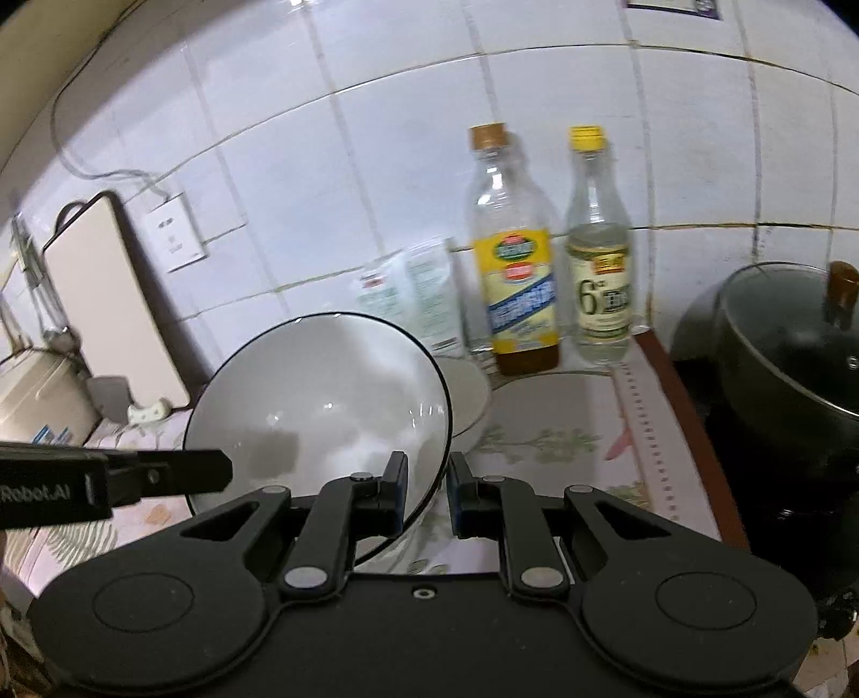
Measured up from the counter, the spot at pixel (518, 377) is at 0.0cm.
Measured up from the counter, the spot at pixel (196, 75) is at 43.0cm.
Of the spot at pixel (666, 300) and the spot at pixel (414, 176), the spot at pixel (666, 300) is lower.
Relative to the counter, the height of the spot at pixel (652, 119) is 25.1cm.
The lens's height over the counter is 28.5cm.
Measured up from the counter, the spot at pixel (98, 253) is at 28.5cm.
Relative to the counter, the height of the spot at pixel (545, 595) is 22.3cm.
